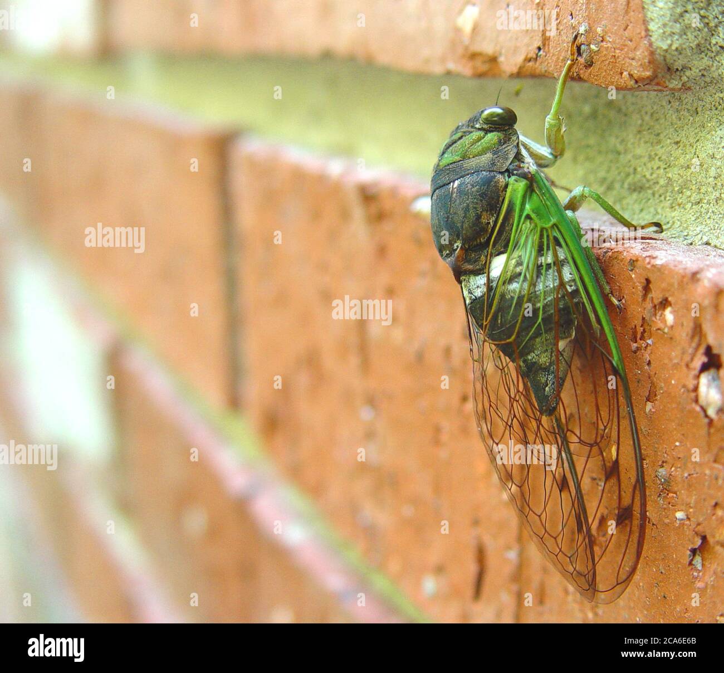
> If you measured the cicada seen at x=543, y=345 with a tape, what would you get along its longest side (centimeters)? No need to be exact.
~5 centimeters
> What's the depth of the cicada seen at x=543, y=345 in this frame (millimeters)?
~130 millimeters
